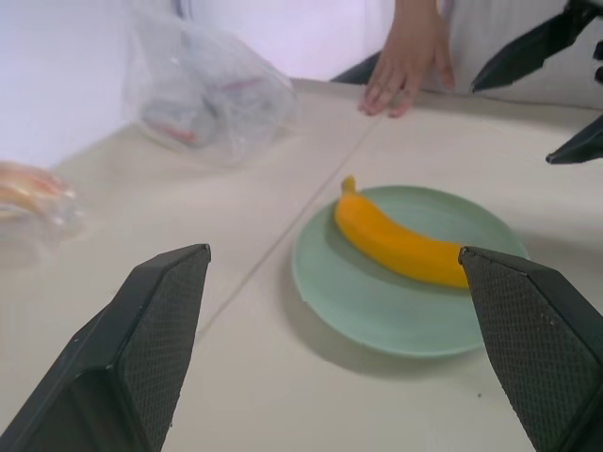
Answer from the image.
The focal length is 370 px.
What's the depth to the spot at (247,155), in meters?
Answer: 0.516 meters
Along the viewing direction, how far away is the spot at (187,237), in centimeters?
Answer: 39.5 centimeters
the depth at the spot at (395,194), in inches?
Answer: 15.3 inches
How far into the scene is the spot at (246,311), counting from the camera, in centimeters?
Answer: 31.0 centimeters
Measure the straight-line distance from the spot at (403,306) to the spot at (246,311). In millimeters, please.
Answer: 126 millimeters
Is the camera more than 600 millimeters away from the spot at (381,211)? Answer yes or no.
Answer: no
